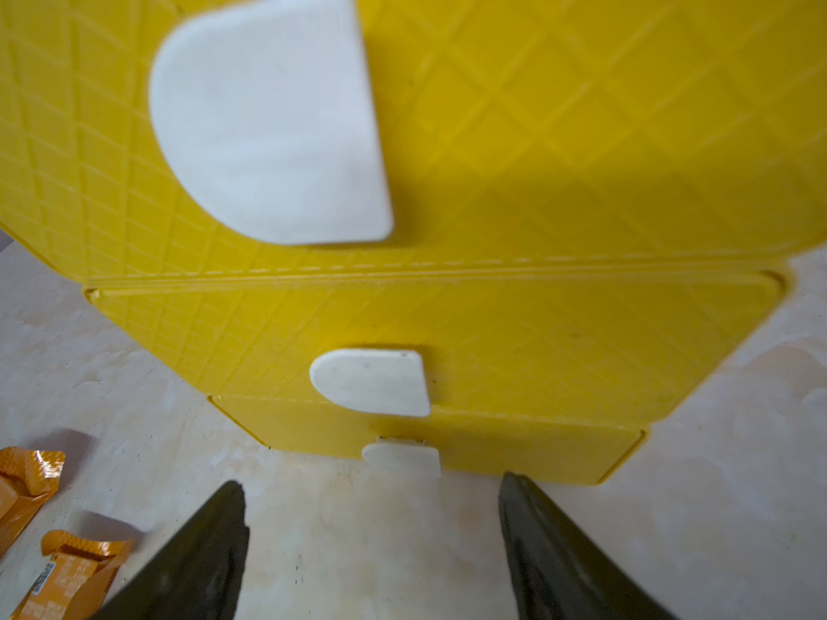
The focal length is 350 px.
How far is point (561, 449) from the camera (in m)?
0.147
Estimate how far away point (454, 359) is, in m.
0.108
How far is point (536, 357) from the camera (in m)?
0.099
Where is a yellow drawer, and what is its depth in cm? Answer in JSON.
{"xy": [553, 451], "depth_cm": 15.0}
